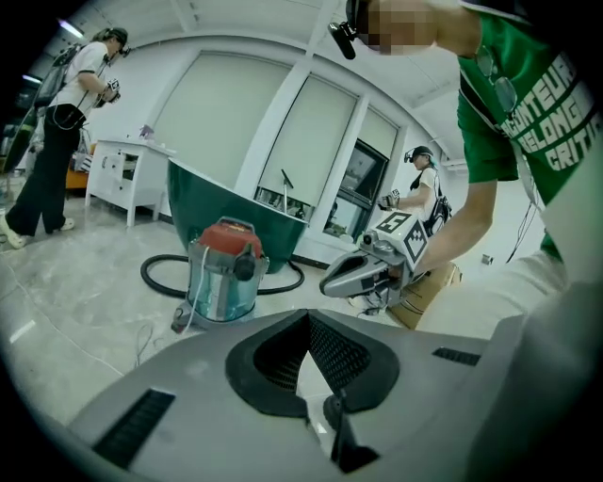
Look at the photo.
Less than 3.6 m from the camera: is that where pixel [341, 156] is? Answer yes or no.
Yes

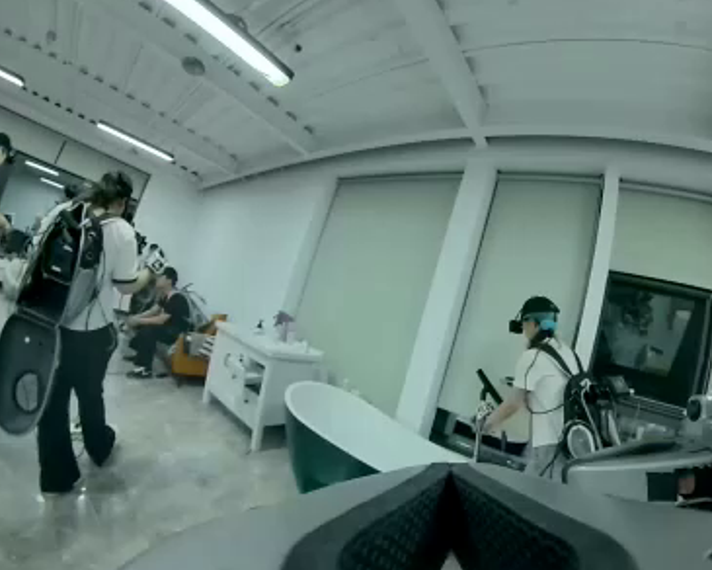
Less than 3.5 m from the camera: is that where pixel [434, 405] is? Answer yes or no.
Yes

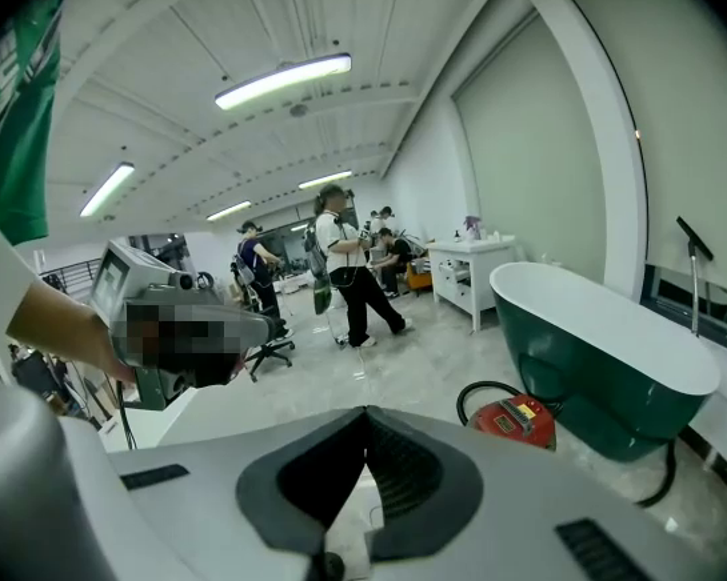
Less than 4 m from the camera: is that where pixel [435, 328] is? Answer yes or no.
Yes

